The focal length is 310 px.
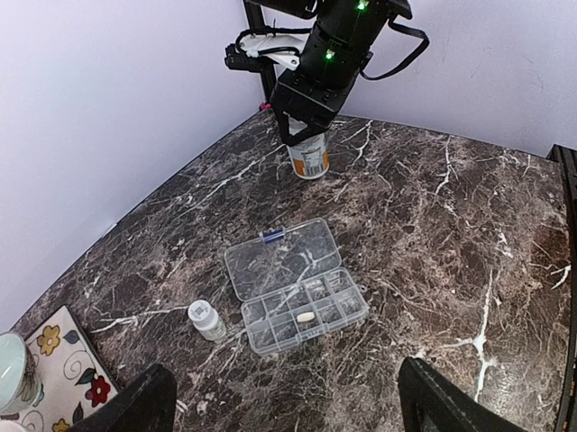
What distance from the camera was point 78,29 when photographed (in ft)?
1.254

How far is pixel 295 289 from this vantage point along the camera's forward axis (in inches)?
13.98

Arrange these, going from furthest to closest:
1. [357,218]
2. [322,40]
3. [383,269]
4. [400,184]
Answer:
[400,184] > [357,218] > [383,269] > [322,40]

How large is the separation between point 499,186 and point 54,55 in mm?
758

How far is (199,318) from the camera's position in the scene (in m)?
0.293

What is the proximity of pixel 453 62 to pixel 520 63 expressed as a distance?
140mm

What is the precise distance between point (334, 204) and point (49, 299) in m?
0.502

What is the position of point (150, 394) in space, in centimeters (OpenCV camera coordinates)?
(-3.9, 5.3, 7.7)

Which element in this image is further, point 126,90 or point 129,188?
point 129,188

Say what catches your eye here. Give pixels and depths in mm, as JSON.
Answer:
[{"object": "open-lidded pill organiser", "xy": [296, 285], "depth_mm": 357}]

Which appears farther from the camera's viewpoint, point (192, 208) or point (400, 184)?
point (192, 208)

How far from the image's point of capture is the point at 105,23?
16.41 inches

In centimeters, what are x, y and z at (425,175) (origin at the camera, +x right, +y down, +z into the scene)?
(23.5, -6.9, 46.3)

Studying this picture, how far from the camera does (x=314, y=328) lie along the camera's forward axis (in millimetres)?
291

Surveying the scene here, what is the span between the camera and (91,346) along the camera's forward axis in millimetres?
315

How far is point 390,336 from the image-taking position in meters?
0.288

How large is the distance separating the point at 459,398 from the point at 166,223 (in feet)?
1.636

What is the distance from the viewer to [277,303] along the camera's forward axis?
13.57 inches
